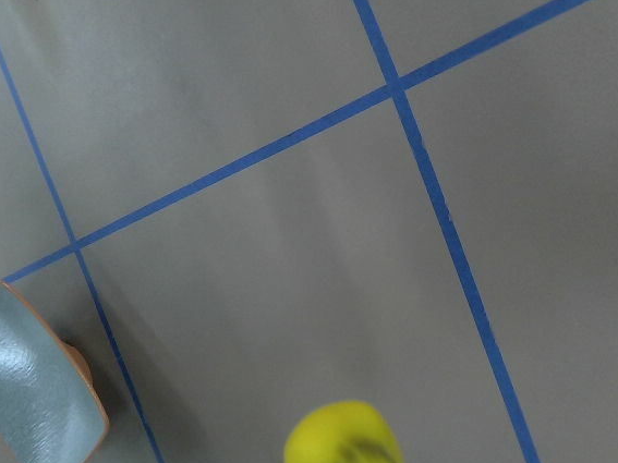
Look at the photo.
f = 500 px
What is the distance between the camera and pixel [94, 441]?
It's 52.1 cm away.
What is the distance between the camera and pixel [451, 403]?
It's 39.9 cm away.
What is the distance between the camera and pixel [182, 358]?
It's 52.2 cm away.
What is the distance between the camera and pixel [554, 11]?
It's 31.9 cm away.
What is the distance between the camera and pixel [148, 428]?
It's 56.7 cm away.
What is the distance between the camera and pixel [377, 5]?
It's 36.5 cm away.
